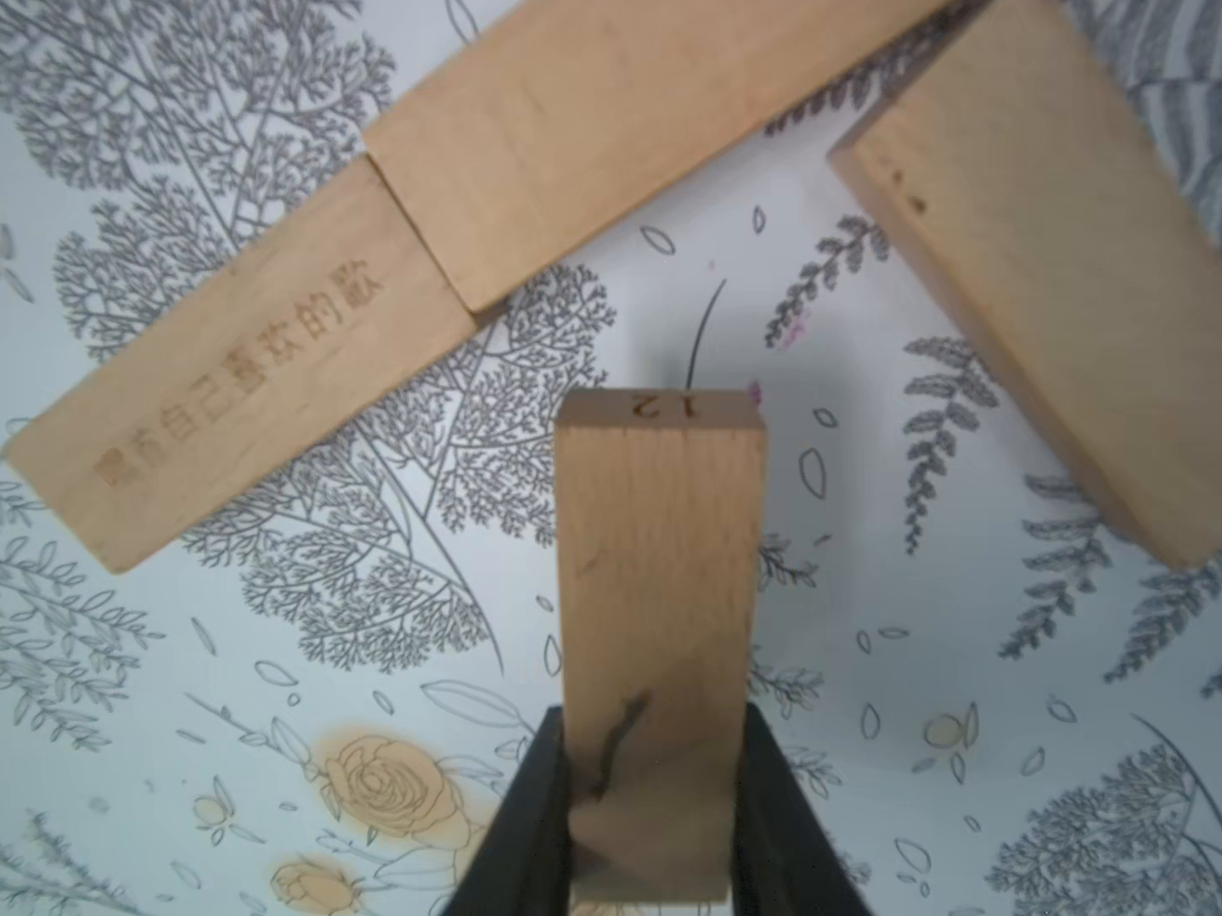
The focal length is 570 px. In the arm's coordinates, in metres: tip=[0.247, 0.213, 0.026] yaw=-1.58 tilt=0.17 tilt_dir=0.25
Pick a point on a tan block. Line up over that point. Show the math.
Tan block: at (658, 570)
Spot straight below the gripper: (647, 735)
Offset right in the picture ≈ 0.002 m
Offset up in the picture ≈ 0.039 m
Picture right, in the arm's axes = (cos(yaw), sin(yaw)) = (cos(-1.58), sin(-1.58)) = (-0.009, -1.000)
Picture up, in the arm's axes = (-sin(yaw), cos(yaw)) = (1.000, -0.009)
Move = offset right × picture right + offset up × picture up = 0.002 × (-0.009, -1.000) + 0.039 × (1.000, -0.009) = (0.039, -0.002) m
Target = tip + move = (0.247, 0.213) + (0.039, -0.002) = (0.286, 0.211) m
Length of the move = √(0.039² + (-0.002)²) = 0.039 m
Lined up before moving (within 0.02 m)? 0.039 ≥ 0.02, so no
